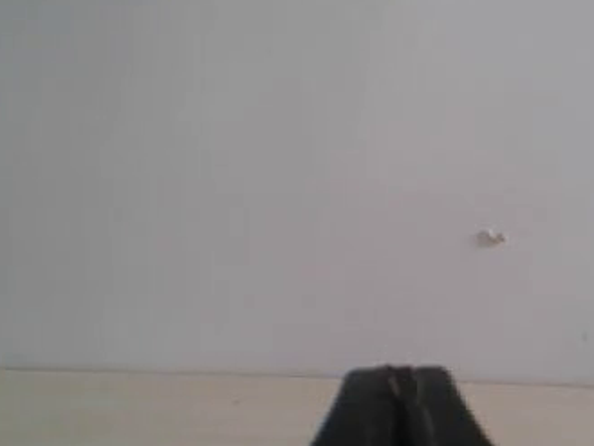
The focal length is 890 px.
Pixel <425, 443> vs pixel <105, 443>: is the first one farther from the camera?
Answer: no
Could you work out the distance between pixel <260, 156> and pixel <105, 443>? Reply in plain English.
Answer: Measured in 3D, the distance from pixel <260, 156> to pixel <105, 443> is 221 millimetres.
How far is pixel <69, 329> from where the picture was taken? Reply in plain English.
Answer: The distance between the camera and pixel <69, 329> comes out to 699 millimetres.
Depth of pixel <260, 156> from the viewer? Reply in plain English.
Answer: Along the camera's viewing axis, pixel <260, 156> is 652 millimetres out.
